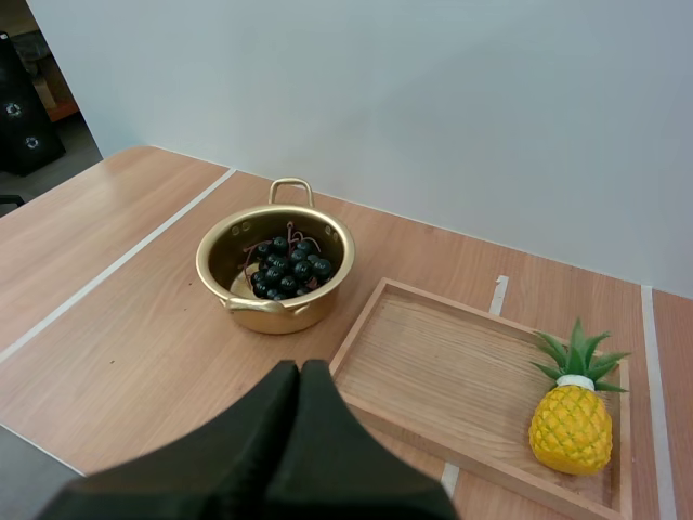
Is the spot at x=134, y=37 at less than 39 cm from the camera? (yes/no)
no

Of the two, the spot at x=140, y=439 and the spot at x=133, y=348, which one is farther back?
the spot at x=133, y=348

Say the depth of the spot at x=28, y=222.
59.0 cm

Work out whether the spot at x=212, y=390 or the spot at x=524, y=179 is the more distant one.
the spot at x=524, y=179

camera to the spot at x=123, y=90 distance pls
69.0 cm

What's the spatial distance between the spot at x=134, y=37 and the spot at x=524, y=179?
58.1 cm

